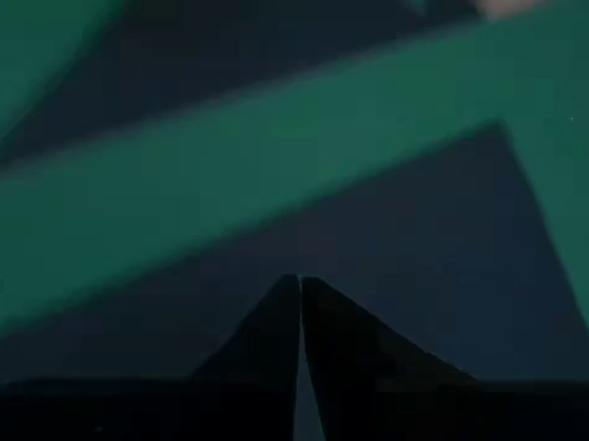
Guess how far the spot at [367, 203] is from the lens. I need it in centimeters.
It's roughly 16.2 centimeters from the lens.
What's the range from the camera to the spot at [253, 108]? I need it in centimeters.
It's about 14.9 centimeters away.
How far is the spot at [484, 338] from me, looking through this camera? I need it in centimeters.
About 17.5 centimeters from the camera.
Does the spot at [441, 339] appear deeper in the image than the spot at [46, 123]? True or false?
True
Guess how far the spot at [339, 94] is from the lens. I need it in centimeters.
Depth: 16.3 centimeters.
Work out how far the spot at [320, 282] is from the camera's viewpoint. I need it in centimeters.
10.0 centimeters or so.
